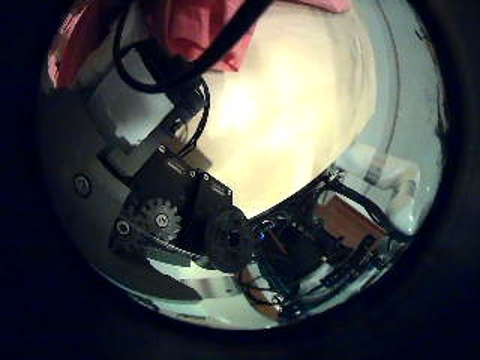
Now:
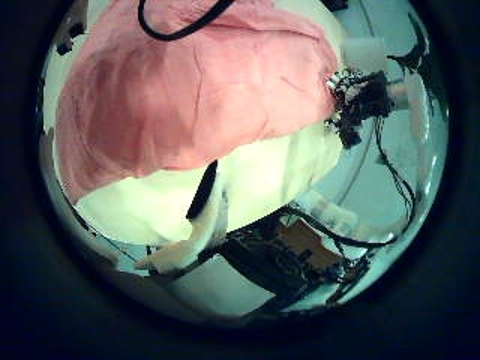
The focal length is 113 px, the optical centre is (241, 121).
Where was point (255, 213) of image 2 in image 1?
[277, 186]
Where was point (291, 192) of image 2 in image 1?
[336, 141]
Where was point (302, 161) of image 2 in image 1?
[340, 70]
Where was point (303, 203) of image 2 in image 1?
[351, 164]
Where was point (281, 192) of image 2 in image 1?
[320, 136]
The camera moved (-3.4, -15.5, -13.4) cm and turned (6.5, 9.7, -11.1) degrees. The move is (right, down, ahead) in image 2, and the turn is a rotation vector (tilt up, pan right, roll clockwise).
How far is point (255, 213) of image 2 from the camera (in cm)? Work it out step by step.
In image 1: (277, 186)
Lens distortion: too large to triangulate
Estimated depth ≈ 27.2 cm
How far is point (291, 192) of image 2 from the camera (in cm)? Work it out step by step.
In image 1: (336, 141)
Lens distortion: too large to triangulate
Estimated depth ≈ 33.5 cm
